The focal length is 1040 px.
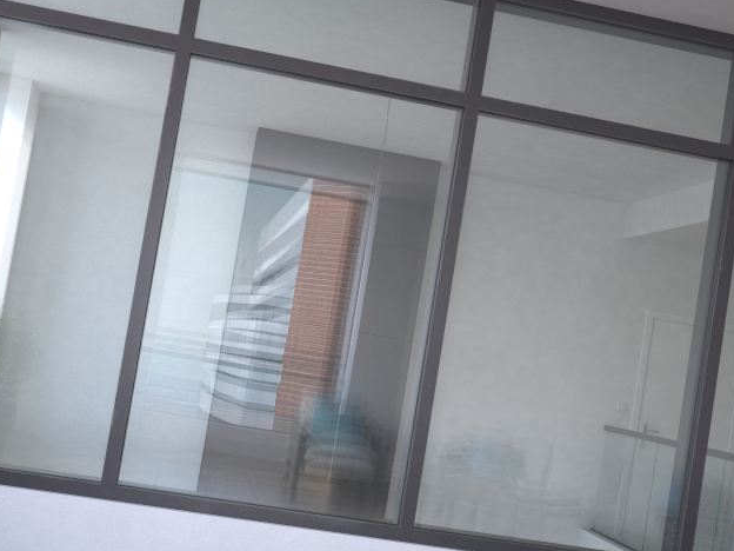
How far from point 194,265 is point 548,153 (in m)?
1.59

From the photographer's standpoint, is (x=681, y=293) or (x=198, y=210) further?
(x=681, y=293)

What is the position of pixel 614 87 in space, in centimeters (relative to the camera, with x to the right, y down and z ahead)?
(108, -82, 462)

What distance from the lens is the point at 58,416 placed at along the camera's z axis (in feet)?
13.6

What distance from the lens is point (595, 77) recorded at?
181 inches

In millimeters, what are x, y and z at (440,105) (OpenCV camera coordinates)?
(312, -723, 4482)

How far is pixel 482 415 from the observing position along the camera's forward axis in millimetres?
4434

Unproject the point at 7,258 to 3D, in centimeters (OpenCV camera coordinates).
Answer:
(-144, -7, 414)

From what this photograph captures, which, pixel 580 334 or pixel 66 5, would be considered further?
pixel 580 334

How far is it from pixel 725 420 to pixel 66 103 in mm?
3119

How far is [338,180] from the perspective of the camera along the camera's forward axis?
14.4 feet

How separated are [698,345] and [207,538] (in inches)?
89.3

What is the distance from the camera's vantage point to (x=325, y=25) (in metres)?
4.42

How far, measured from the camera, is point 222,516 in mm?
4192

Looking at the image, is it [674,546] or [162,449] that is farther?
[674,546]

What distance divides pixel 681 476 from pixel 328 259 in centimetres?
181

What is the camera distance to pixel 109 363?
13.7ft

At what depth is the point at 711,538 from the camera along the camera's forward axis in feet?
15.0

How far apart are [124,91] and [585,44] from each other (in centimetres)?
199

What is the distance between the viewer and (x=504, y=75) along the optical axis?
4.54 m

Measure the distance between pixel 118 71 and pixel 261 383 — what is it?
1.41 metres
